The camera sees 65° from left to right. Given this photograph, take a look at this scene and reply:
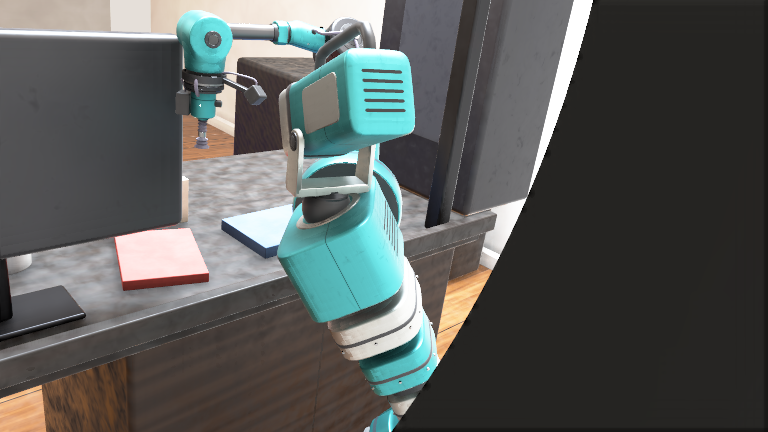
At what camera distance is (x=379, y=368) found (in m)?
0.876

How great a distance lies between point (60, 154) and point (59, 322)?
11.38 inches

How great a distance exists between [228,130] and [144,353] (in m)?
4.031

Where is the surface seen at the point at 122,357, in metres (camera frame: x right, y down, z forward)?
(-0.448, 0.243, 1.028)

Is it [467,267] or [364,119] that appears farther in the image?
[467,267]

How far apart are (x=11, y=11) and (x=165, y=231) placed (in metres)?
6.996

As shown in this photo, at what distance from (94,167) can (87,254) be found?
0.347 m

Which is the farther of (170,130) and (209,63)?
(170,130)

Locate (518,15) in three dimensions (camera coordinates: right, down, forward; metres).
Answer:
(0.365, -0.543, 1.626)

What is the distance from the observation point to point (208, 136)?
4833mm

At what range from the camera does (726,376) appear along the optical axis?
0.214 ft

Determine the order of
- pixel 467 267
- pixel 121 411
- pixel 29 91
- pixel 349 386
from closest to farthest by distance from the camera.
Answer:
pixel 29 91
pixel 121 411
pixel 349 386
pixel 467 267

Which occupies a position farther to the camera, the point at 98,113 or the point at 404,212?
the point at 404,212

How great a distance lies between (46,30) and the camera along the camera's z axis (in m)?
0.870

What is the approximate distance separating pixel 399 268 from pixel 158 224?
1.692 feet

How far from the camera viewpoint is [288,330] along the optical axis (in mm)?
1382

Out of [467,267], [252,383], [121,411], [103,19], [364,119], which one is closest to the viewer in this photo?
[364,119]

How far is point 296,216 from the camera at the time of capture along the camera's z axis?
0.907 meters

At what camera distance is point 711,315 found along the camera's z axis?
0.047 meters

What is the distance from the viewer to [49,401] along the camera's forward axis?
1627mm

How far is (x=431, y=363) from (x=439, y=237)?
24.78 inches

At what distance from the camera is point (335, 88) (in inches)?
27.78

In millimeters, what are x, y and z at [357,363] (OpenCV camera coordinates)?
(-72, 398, 1620)
